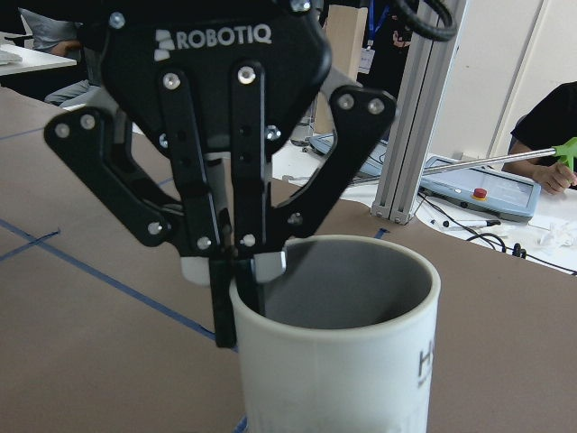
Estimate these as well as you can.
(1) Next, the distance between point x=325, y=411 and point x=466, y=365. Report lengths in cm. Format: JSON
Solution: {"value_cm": 38.3}
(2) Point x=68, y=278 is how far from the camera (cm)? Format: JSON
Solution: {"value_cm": 52.3}
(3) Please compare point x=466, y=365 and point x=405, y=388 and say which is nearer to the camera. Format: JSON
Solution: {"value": "point x=405, y=388"}
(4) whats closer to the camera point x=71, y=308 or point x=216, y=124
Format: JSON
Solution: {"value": "point x=216, y=124"}
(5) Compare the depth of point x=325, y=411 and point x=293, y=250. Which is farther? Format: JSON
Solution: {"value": "point x=293, y=250"}
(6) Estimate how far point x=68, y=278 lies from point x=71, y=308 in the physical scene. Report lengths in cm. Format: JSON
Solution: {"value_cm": 5.8}
